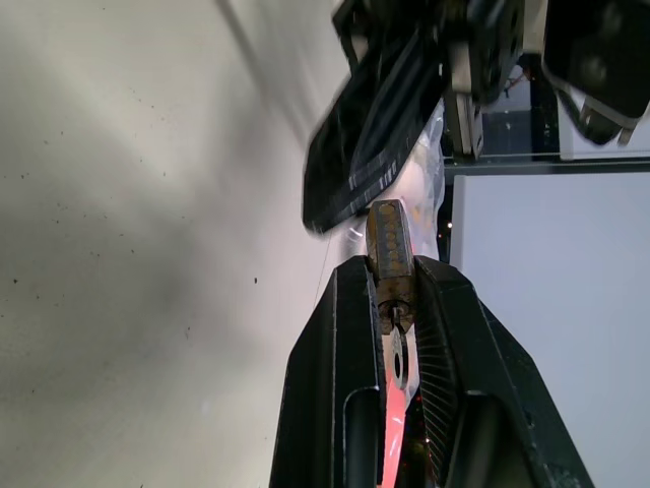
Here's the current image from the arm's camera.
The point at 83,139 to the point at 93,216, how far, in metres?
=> 0.024 m
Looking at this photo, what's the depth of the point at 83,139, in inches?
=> 5.0 in
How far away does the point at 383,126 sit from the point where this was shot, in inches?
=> 4.3 in
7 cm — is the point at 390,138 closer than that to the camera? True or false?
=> false
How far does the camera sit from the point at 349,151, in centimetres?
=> 10.4 cm
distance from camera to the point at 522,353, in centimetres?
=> 6.8 cm
